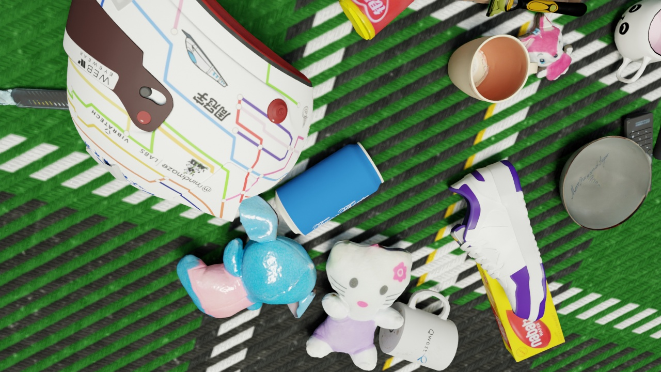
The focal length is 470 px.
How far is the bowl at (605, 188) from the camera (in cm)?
74.9
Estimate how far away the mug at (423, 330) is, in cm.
76.7
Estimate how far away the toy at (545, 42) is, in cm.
68.9
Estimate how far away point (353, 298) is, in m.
0.693
